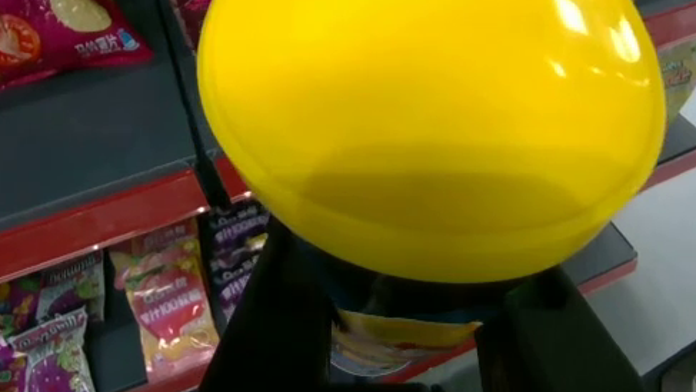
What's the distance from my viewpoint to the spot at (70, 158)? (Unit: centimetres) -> ~39.4 centimetres.
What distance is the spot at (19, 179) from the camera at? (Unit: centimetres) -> ~38.4 centimetres.
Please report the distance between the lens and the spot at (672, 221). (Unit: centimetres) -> ~134.9 centimetres.
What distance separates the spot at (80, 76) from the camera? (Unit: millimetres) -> ~461 millimetres.
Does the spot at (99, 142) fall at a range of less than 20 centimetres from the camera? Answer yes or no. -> No.
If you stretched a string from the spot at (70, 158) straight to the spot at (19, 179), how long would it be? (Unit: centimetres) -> ~4.1 centimetres.
